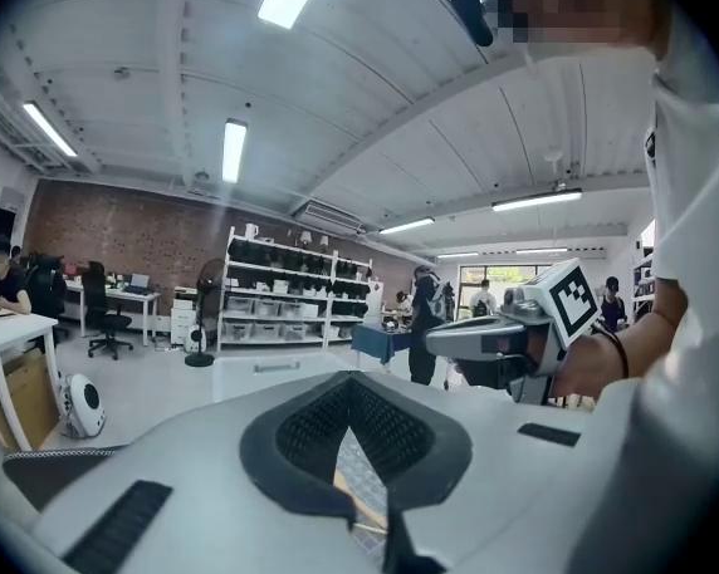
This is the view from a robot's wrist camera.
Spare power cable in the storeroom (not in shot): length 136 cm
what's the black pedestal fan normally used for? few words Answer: Moving air to cool people
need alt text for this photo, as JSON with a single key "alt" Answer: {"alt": "Fisheye view of a busy workshop office from a gripper camera, with desks, shelving and people in the background"}
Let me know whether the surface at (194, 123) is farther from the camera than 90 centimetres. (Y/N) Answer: Y.
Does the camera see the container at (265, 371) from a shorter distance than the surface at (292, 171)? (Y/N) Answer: Y.
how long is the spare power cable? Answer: The spare power cable is 136 cm long.
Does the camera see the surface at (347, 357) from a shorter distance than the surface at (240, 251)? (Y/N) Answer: N.
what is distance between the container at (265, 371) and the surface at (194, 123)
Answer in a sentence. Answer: The surface at (194, 123) lies at a distance from the container at (265, 371) of about 276 centimetres.
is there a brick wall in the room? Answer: Yes, there's a brick wall at the back of the room.
